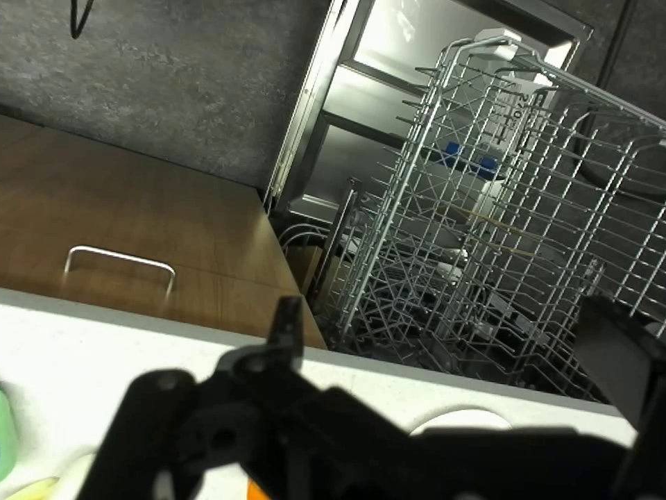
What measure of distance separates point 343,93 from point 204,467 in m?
1.06

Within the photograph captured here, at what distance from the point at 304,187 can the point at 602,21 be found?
37.70 inches

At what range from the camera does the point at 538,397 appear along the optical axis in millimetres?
611

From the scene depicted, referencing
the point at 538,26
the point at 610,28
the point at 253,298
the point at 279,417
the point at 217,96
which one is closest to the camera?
the point at 279,417

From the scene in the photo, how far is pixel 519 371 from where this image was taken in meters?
0.90

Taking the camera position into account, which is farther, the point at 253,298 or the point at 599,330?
the point at 253,298

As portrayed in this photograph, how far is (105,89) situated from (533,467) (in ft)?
4.28

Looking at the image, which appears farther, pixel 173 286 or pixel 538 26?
pixel 538 26

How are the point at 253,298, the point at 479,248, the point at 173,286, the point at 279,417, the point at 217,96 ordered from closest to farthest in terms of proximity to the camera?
the point at 279,417, the point at 173,286, the point at 253,298, the point at 479,248, the point at 217,96

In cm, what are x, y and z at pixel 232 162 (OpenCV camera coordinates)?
(-26.0, -22.6, 131.3)

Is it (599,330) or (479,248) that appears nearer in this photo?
(599,330)

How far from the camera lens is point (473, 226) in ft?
2.80

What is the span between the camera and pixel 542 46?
3.788 feet

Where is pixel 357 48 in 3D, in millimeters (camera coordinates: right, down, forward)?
(52, -424, 1070)

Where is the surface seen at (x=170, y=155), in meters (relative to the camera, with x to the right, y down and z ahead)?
(-0.406, -0.235, 1.273)

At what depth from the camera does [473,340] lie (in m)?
0.95

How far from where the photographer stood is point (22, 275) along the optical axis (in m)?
0.49

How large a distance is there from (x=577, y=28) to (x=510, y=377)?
78.0cm

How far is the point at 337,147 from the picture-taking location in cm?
115.8

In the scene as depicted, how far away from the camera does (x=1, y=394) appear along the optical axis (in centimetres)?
42.4

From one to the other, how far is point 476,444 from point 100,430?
0.47 metres

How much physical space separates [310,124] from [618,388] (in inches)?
40.87

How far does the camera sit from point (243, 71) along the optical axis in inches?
48.91
